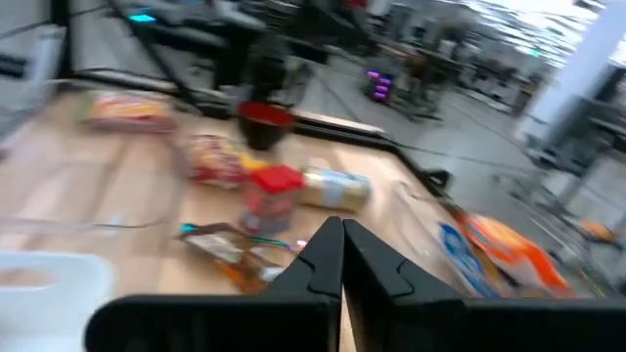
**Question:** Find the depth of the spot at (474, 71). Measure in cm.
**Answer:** 480.3

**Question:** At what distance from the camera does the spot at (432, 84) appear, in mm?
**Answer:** 5013

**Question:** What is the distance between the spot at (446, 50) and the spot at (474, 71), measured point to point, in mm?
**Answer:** 541

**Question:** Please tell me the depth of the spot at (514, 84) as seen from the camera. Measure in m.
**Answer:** 4.676

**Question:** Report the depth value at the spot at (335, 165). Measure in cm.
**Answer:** 66.5

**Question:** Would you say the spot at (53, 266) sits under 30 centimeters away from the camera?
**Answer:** yes

